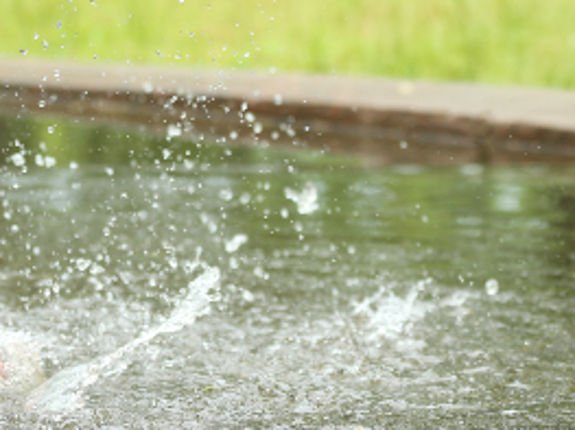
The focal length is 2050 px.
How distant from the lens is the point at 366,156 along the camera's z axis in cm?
639

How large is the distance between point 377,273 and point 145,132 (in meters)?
2.62

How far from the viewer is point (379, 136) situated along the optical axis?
6.77 meters

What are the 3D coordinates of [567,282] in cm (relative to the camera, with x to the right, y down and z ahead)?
(58, 14, 434)

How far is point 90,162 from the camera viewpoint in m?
6.11

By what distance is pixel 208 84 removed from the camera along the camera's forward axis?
7300 mm

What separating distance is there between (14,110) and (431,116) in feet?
5.12

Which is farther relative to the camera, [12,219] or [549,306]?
[12,219]

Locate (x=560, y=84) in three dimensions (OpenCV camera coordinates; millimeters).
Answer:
(1042, -502, 7969)

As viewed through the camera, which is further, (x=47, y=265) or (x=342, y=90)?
(x=342, y=90)

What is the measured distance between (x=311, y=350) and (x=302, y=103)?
353 centimetres

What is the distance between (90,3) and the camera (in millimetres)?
9902

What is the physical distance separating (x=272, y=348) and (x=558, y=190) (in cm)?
227

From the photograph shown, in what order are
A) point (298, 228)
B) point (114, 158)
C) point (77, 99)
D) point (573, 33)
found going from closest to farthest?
1. point (298, 228)
2. point (114, 158)
3. point (77, 99)
4. point (573, 33)

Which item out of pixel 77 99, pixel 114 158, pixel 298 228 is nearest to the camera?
pixel 298 228

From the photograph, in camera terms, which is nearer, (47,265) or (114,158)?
(47,265)

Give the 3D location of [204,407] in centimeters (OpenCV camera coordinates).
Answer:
(-13, 29, 312)

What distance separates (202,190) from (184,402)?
2.49 m

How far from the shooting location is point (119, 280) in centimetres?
428

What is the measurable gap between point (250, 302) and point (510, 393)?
2.80 ft

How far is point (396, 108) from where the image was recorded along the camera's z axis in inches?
270

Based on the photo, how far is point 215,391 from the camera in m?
3.23

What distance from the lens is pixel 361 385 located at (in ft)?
10.9
